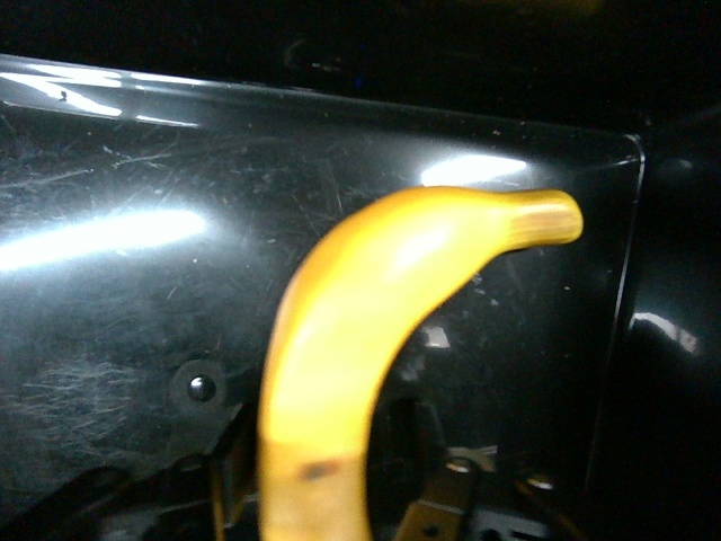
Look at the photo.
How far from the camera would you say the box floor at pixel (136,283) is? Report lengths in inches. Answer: 6 in, roughly.
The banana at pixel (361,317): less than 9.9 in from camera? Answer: yes
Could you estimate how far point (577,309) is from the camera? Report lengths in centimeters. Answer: It's 16 cm away.
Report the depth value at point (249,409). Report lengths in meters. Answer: Approximately 0.16 m.
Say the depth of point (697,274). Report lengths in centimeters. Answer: 14 cm or so.
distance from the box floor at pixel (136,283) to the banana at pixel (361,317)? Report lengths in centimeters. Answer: Around 9 cm.
